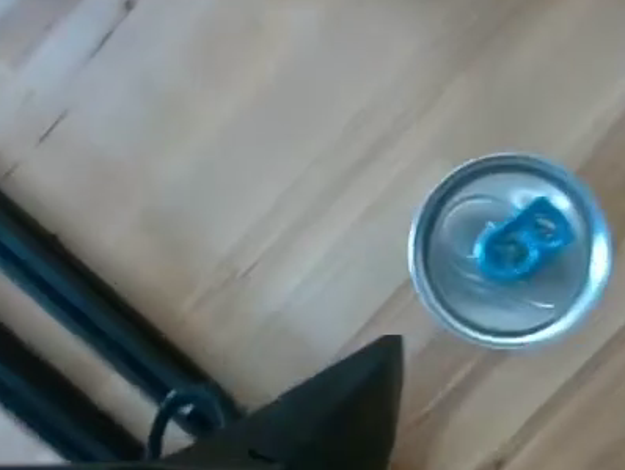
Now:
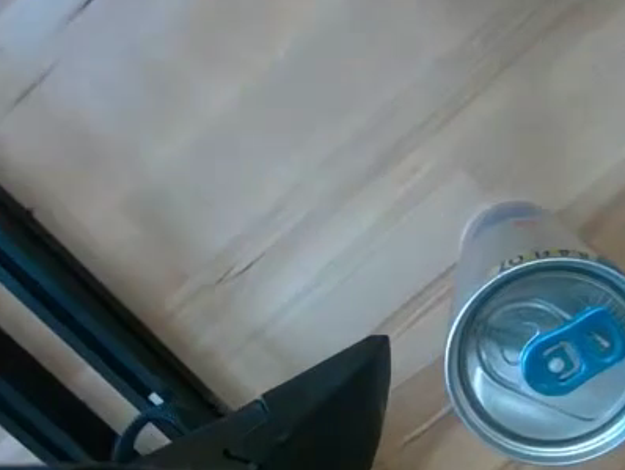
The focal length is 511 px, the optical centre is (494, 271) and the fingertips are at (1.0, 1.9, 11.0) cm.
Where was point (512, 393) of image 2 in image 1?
[480, 291]
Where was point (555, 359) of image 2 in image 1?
[508, 249]
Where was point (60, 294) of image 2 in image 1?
[87, 308]
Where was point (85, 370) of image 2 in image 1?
[111, 378]
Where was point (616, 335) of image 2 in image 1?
[560, 220]
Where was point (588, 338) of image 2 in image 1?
[534, 225]
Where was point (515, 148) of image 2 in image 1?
[485, 131]
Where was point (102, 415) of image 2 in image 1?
[125, 422]
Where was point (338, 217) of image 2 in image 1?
[330, 213]
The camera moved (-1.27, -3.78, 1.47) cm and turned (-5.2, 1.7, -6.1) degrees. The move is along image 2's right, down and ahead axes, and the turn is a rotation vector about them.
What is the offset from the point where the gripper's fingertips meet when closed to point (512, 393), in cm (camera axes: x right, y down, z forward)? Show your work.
Match in image 1: (480, 291)
Lens distortion: small
Without the rotation = (480, 291) rotated by (5.2, -1.7, 6.1) degrees = (465, 242)
Parallax in y = 242 − 393 = -151 px
Pixels from centre = 242 − 271 = -29 px
Depth = (focal length × move down − pixels from centre × move ahead) ÷ parallax = (511 × (-3.78) − (-29) × 1.47) ÷ (-151) = (-1931.58 − (-42.63)) ÷ (-151) = -1888.95 ÷ (-151) = 12.5 cm
Right of the camera = (x − centre x) × depth ÷ focal length = (512 − 494) × 12.5 ÷ 511 = 0.4 cm
Down from the camera = (y − centre y) × depth ÷ focal length = (393 − 271) × 12.5 ÷ 511 = 3.0 cm
Offset = (right, down, depth) − fingertips = (0.4, 3.0, 12.5) − (1.0, 1.9, 11.0) = (-0.6, 1.1, 1.5) cm
Would the fingertips close on that exact spot? maybe
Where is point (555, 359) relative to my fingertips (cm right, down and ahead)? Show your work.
Match in image 1: (508, 249)
Lens distortion: small
Without the rotation = (508, 249) rotated by (5.2, -1.7, 6.1) degrees = (498, 203)
Parallax in y = 203 − 359 = -156 px
Pixels from centre = 203 − 271 = -68 px
Depth = (focal length × move down − pixels from centre × move ahead) ÷ parallax = (511 × (-3.78) − (-68) × 1.47) ÷ (-156) = (-1931.58 − (-99.96)) ÷ (-156) = -1831.62 ÷ (-156) = 11.7 cm
Right of the camera = (x − centre x) × depth ÷ focal length = (555 − 494) × 11.7 ÷ 511 = 1.4 cm
Down from the camera = (y − centre y) × depth ÷ focal length = (359 − 271) × 11.7 ÷ 511 = 2.0 cm
Offset = (right, down, depth) − fingertips = (1.4, 2.0, 11.7) − (1.0, 1.9, 11.0) = (0.4, 0.1, 0.7) cm
Would the fingertips close on that exact spot? maybe
